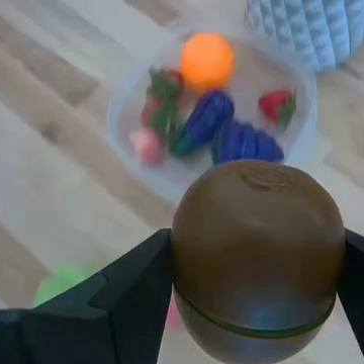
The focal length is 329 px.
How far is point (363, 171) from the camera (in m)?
0.318
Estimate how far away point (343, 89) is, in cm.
34.1
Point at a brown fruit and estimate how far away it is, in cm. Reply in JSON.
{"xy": [257, 256], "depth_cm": 8.2}
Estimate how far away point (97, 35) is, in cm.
36.6
